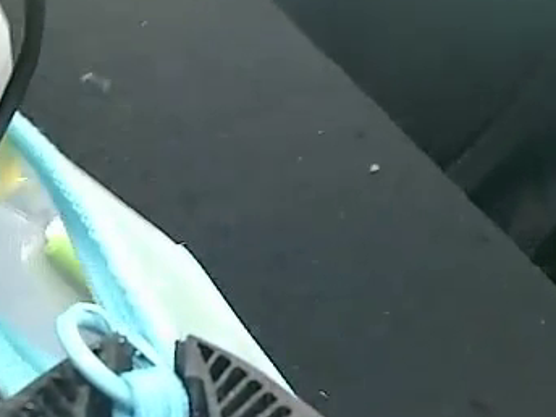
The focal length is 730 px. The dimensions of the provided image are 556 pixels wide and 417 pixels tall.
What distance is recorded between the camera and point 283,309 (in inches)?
14.40

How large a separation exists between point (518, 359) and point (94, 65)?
0.289 m

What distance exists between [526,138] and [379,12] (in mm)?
200

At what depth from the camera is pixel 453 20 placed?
74.9 centimetres

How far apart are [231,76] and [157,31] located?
0.056 meters

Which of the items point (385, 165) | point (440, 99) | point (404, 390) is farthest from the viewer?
point (440, 99)

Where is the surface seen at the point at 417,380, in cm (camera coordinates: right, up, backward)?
(6.9, -8.6, -37.4)

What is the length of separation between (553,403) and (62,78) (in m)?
0.319

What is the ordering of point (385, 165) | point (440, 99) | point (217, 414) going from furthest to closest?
point (440, 99) > point (385, 165) > point (217, 414)

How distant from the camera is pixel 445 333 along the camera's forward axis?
0.403m

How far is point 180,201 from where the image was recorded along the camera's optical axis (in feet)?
1.256

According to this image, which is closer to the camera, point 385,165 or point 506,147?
point 385,165

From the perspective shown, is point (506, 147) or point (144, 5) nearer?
point (144, 5)

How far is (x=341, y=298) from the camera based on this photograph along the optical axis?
387 millimetres

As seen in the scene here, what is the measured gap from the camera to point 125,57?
1.435 feet

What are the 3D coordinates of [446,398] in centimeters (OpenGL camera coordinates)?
(8.4, -9.5, -37.6)

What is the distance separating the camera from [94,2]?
0.458 metres

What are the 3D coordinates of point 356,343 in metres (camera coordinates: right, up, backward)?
(0.039, -0.068, -0.372)

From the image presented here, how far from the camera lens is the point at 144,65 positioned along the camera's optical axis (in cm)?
44.1

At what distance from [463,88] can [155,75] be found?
42.0cm

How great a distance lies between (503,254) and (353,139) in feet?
0.378

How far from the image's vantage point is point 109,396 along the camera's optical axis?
0.116 meters

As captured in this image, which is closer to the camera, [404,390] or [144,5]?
[404,390]
